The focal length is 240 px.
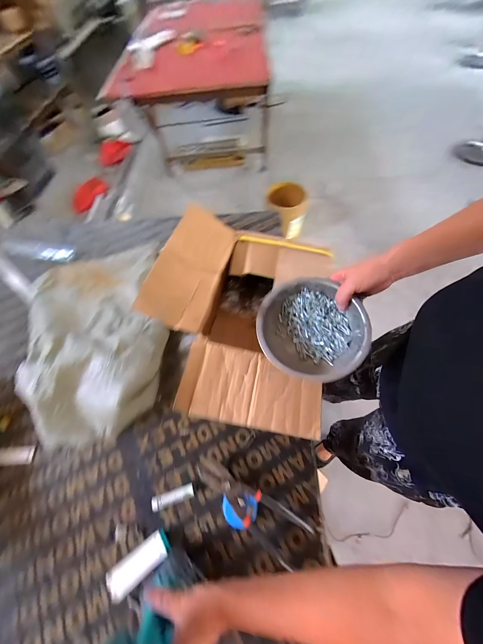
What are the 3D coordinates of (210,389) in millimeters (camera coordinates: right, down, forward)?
(-59, 130, 457)

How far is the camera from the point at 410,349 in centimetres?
39.5

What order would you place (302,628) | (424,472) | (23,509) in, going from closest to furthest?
(302,628) < (424,472) < (23,509)

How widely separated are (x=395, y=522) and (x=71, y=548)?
123.2 cm

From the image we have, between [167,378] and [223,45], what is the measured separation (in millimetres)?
2647

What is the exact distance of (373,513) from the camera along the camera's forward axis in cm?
106.6

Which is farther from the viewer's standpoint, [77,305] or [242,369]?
[77,305]

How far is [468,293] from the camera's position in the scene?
0.341m

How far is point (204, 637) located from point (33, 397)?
0.527 metres

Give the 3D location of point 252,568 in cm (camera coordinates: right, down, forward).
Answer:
(2.1, 47.9, 46.4)

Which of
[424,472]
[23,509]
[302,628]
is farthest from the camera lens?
[23,509]

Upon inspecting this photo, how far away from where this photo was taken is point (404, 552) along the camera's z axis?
994mm

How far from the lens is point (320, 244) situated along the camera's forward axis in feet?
6.969

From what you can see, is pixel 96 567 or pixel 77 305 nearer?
pixel 96 567

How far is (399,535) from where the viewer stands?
1.020m

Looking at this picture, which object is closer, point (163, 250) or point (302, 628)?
point (302, 628)

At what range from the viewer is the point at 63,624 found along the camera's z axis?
17.13 inches

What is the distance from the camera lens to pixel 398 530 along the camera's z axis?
102.9 centimetres

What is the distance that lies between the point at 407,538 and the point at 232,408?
1.191 m

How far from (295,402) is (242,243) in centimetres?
45.5

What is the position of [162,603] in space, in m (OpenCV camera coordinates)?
(-0.112, 0.399, 0.338)

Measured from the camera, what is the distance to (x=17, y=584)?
0.469 metres

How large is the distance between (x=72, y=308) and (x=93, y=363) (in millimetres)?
248
